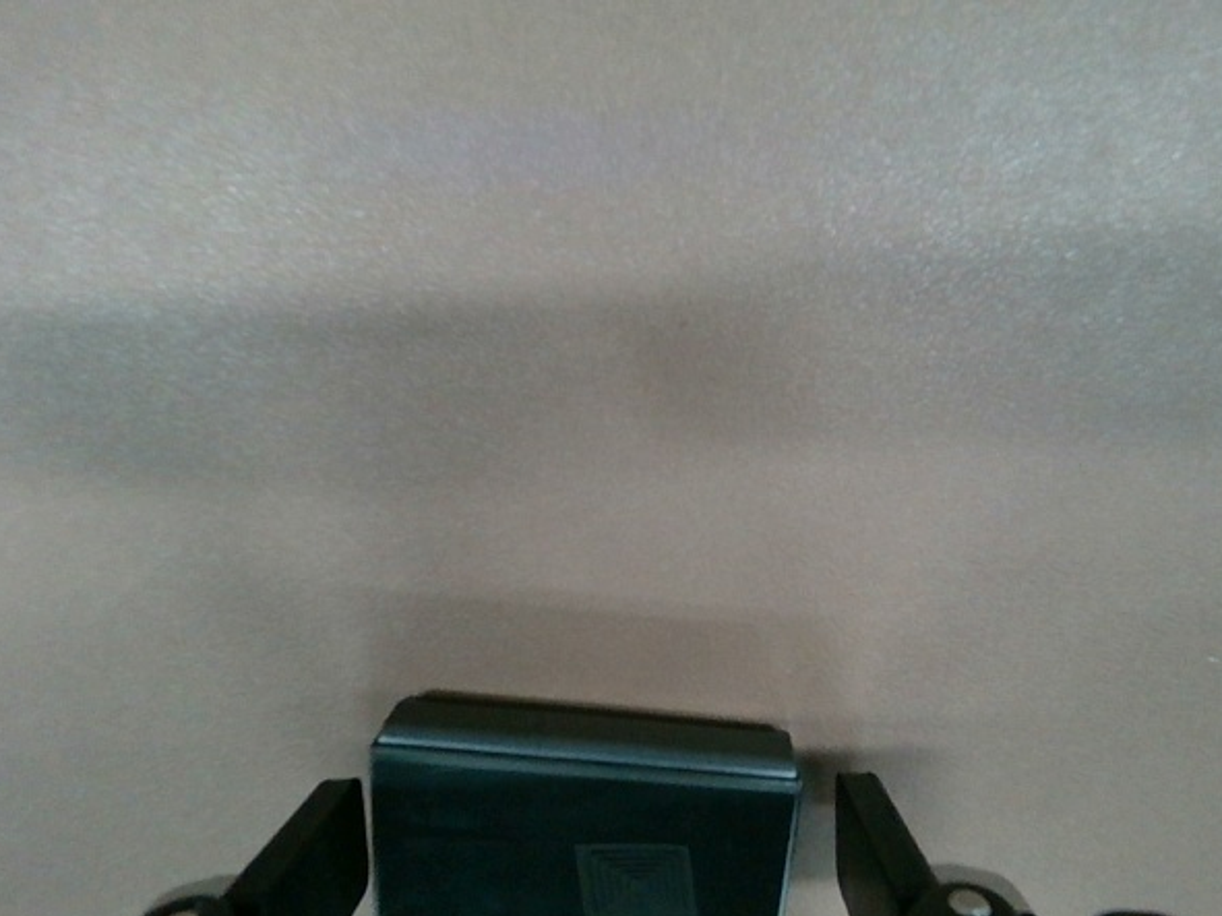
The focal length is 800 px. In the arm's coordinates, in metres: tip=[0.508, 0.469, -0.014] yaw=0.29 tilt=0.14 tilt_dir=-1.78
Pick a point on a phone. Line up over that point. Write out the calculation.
Phone: pixel (584, 848)
Spot straight below the gripper: (601, 790)
Offset right in the image ~ 0.001 m
Offset up in the image ~ 0.010 m (measured in the arm's xy plane; from this camera angle, the point appears below the landing spot)
Image right, in the arm's axes = (cos(yaw), sin(yaw)) = (cos(0.29), sin(0.29)) = (0.958, 0.286)
Image up, in the arm's axes = (-sin(yaw), cos(yaw)) = (-0.286, 0.958)
Move = offset right * image right + offset up * image up = 0.001 * (0.958, 0.286) + 0.010 * (-0.286, 0.958) = (-0.002, 0.010) m
Target = tip + move = (0.508, 0.469) + (-0.002, 0.010) = (0.506, 0.479) m
Distance to move = sqrt((-0.002)**2 + 0.010**2) = 0.010 m
Already lined up (within 0.02 m)? 0.010 < 0.02, so yes
